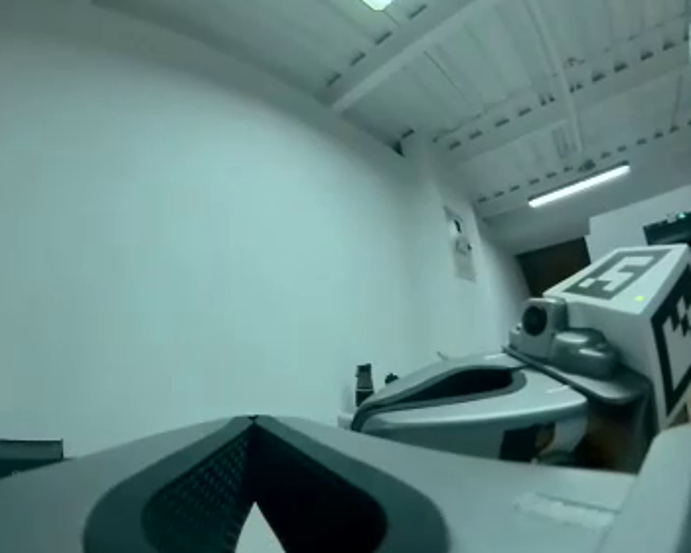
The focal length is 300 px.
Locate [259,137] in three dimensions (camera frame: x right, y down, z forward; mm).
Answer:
(-401, -719, 1399)

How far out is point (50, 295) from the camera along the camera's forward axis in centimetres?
59.0

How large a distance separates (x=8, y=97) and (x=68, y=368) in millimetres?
1024

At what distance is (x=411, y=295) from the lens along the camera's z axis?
2236 mm

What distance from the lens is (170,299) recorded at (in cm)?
90.2

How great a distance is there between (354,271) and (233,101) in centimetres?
113.4

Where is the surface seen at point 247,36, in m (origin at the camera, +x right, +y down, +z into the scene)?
(-0.458, -1.408, 1.397)

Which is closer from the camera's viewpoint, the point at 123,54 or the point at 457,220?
the point at 123,54

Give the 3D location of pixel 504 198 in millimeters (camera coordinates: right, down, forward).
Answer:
(2263, -1057, 4214)

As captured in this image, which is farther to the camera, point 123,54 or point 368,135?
point 368,135

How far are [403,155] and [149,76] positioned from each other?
7.229ft

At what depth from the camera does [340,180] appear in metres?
1.851

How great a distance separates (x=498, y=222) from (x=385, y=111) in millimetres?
3275

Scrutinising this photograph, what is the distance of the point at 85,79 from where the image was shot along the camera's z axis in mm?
746

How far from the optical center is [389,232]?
2182 millimetres

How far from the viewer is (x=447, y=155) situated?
10.182 feet

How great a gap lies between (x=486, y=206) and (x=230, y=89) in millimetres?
4062

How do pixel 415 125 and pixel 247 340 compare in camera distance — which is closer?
pixel 247 340

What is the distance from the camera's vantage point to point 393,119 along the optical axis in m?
2.480

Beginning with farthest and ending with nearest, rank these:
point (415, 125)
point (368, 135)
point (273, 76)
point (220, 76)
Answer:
point (415, 125), point (368, 135), point (273, 76), point (220, 76)

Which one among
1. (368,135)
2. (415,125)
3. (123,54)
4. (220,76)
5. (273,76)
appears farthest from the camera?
(415,125)

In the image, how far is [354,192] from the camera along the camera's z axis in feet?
6.346

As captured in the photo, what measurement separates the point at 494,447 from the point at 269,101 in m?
1.826
